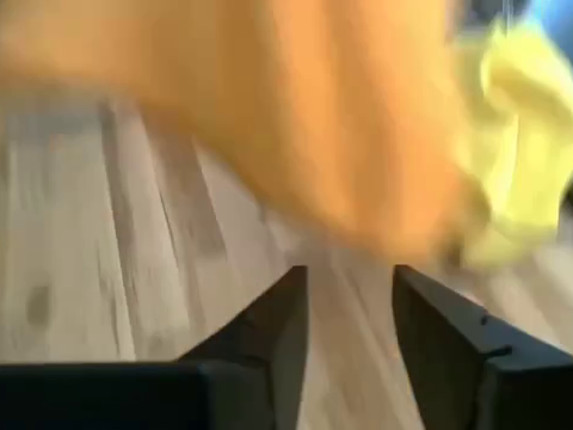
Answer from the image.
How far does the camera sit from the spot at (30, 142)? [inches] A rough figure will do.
Its depth is about 17 in.
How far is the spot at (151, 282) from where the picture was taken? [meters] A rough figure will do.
Its depth is about 0.34 m.
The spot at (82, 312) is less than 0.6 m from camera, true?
Yes
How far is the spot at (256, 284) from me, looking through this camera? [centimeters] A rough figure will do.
The depth is 33 cm.
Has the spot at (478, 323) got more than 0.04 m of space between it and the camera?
Yes
